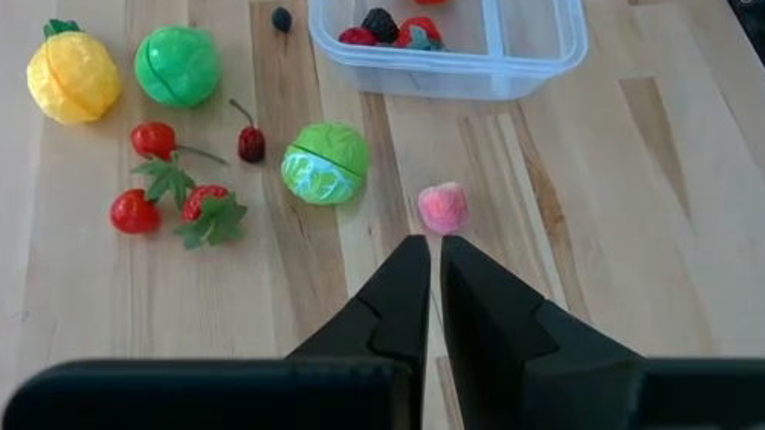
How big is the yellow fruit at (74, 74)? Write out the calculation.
Physical size ≈ 5.4 cm
Edge pixels: (48, 113), (97, 40)
Size in pixels = sqrt((97 - 48)^2 + (113 - 40)^2) = 88 px
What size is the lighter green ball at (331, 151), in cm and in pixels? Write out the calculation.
Physical size ≈ 5.1 cm
Edge pixels: (307, 201), (345, 125)
Size in pixels = sqrt((345 - 307)^2 + (201 - 125)^2) = 85 px
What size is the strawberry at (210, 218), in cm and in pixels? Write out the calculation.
Physical size ≈ 3.3 cm
Edge pixels: (182, 210), (239, 228)
Size in pixels = sqrt((239 - 182)^2 + (228 - 210)^2) = 60 px
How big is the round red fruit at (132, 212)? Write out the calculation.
Physical size ≈ 2.6 cm
Edge pixels: (119, 195), (147, 232)
Size in pixels = sqrt((147 - 119)^2 + (232 - 195)^2) = 46 px
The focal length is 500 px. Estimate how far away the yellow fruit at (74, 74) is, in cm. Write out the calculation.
Distance = focal length * physical size / size in pixels = 500 * 5.4 / 88 = 30.7 cm
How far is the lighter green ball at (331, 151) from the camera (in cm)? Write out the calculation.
Distance = focal length * physical size / size in pixels = 500 * 5.1 / 85 = 30.0 cm
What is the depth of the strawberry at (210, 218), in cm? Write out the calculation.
Distance = focal length * physical size / size in pixels = 500 * 3.3 / 60 = 27.5 cm
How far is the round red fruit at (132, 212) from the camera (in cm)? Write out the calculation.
Distance = focal length * physical size / size in pixels = 500 * 2.6 / 46 = 28.3 cm
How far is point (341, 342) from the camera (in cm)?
6.1
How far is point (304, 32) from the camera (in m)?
0.363
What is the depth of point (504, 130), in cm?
35.1
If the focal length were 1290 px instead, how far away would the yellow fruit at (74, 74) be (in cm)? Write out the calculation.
Distance = focal length * physical size / size in pixels = 1290 * 5.4 / 88 = 79.2 cm
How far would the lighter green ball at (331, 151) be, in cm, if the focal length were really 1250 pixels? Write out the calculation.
Distance = focal length * physical size / size in pixels = 1250 * 5.1 / 85 = 75.0 cm
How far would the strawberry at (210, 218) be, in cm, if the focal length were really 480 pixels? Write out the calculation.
Distance = focal length * physical size / size in pixels = 480 * 3.3 / 60 = 26.4 cm
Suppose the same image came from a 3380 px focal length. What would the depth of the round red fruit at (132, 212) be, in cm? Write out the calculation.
Distance = focal length * physical size / size in pixels = 3380 * 2.6 / 46 = 191.0 cm
